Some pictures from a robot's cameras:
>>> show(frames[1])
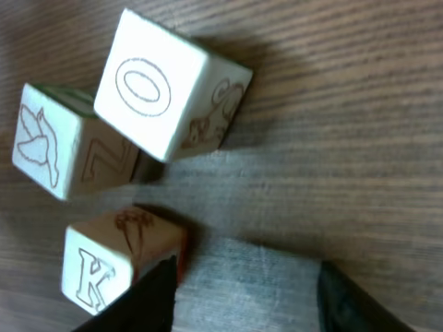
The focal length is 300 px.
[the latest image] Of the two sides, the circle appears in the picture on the left.
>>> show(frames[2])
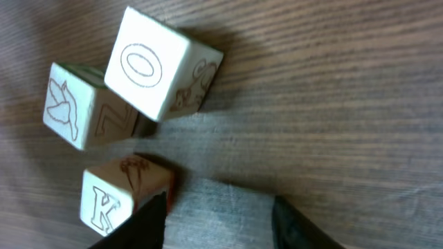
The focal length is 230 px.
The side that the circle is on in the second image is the left.
